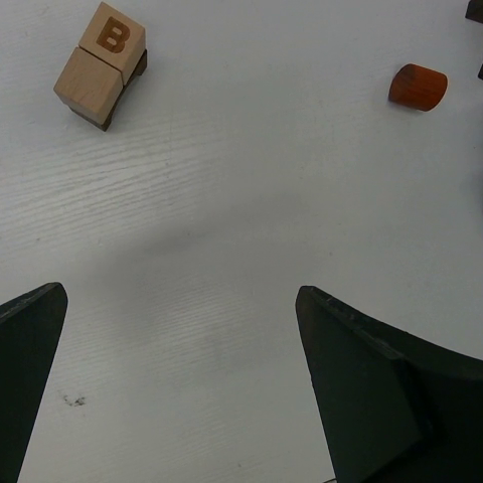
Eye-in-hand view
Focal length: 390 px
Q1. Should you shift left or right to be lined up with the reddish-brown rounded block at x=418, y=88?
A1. Right.

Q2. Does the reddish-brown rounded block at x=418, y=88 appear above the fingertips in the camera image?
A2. Yes.

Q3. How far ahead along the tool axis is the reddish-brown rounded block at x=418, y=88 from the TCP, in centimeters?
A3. 19.7 cm.

